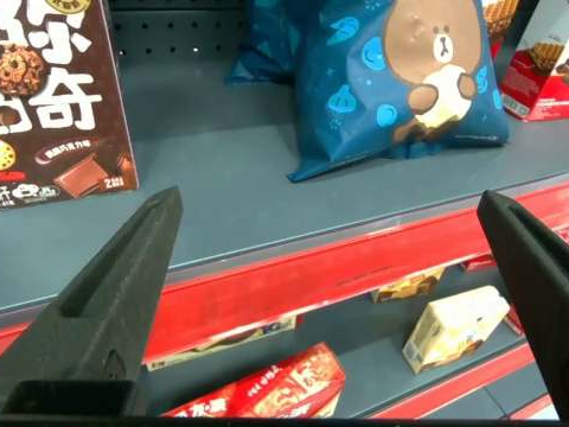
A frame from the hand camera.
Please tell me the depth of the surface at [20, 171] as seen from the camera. The surface at [20, 171] sits about 0.222 m away.
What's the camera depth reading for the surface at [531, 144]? Close to 0.336 m.
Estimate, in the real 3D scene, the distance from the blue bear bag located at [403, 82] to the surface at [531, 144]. Straight line: 0.166 m.
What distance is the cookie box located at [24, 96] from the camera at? About 0.200 m.
